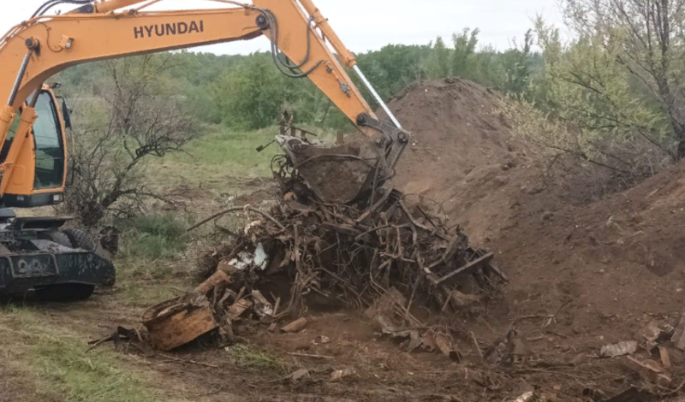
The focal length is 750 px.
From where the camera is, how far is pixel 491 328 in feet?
23.1

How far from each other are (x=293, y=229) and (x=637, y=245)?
3.40 metres

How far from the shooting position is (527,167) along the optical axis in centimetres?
1168

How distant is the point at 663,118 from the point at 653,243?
2.29m

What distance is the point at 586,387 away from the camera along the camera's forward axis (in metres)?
5.46

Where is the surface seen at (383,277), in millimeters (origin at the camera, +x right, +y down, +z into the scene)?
(397, 748, 7355)

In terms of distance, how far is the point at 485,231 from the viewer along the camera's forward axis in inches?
401

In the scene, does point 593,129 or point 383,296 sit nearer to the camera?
point 383,296

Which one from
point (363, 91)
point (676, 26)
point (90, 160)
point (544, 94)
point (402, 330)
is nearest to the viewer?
point (402, 330)

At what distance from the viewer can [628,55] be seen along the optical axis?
9195 millimetres

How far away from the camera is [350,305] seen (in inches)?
294

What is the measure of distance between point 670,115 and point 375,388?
5.52m

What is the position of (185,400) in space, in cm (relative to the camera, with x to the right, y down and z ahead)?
(-109, 138, 522)

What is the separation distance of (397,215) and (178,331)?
8.17 feet

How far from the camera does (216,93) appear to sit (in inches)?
1236

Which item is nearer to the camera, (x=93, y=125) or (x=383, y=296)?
(x=383, y=296)

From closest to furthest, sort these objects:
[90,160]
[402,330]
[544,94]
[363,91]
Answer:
[402,330] → [90,160] → [544,94] → [363,91]

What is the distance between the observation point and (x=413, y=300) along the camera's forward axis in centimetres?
726

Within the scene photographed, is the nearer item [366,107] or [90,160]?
[366,107]

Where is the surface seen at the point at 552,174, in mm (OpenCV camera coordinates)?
(2899, -372, 10398)

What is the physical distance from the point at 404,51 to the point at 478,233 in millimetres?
14100

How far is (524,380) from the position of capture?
5.75 metres

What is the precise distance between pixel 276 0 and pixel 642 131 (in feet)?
15.5
